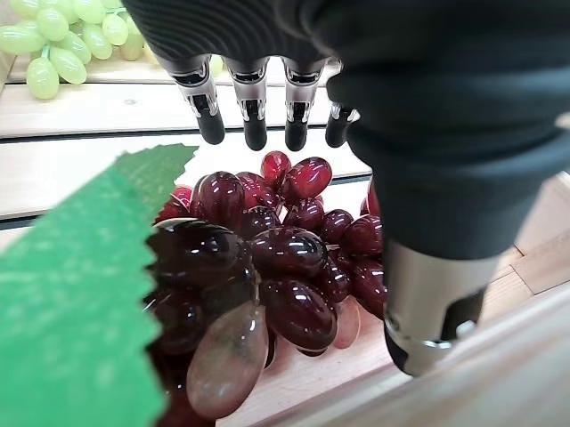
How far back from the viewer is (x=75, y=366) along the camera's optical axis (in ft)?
0.20

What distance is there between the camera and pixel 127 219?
0.309 feet

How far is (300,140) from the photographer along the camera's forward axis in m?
0.17

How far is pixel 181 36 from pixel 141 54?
0.879ft

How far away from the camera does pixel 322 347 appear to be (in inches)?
4.66

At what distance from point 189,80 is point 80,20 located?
0.759 feet

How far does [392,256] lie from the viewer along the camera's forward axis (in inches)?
2.98

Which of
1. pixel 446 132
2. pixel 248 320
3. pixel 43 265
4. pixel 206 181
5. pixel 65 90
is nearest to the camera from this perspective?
pixel 446 132

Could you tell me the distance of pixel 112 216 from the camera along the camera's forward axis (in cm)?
9.3

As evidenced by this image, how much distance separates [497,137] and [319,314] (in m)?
0.09

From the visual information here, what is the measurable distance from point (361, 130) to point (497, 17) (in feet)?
0.09

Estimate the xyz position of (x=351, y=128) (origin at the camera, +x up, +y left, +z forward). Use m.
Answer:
(0.024, -0.014, 0.066)

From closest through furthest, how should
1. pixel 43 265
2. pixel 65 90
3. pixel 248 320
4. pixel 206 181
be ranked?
pixel 43 265
pixel 248 320
pixel 206 181
pixel 65 90

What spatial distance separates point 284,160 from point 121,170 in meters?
0.10

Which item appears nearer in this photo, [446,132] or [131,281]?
[446,132]

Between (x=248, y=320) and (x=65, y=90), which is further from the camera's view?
(x=65, y=90)

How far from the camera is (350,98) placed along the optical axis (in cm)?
5.8

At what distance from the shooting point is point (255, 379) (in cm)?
9.8

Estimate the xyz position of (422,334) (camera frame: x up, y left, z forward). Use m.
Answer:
(-0.031, -0.038, 0.081)

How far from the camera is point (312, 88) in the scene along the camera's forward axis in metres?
0.14

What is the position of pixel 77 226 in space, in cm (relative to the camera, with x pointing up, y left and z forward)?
(0.1, 6.5, 8.5)

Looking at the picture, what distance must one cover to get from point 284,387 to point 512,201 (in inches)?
5.21
